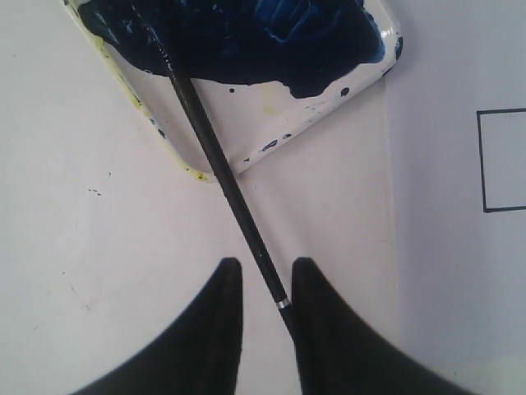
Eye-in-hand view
1. Would the square appear on the left or right if this photo were shown unmirrored?
[A] left
[B] right
B
2. If the centre marker had to be moved to sit on the square, should the marker go right or left?
[A] left
[B] right
B
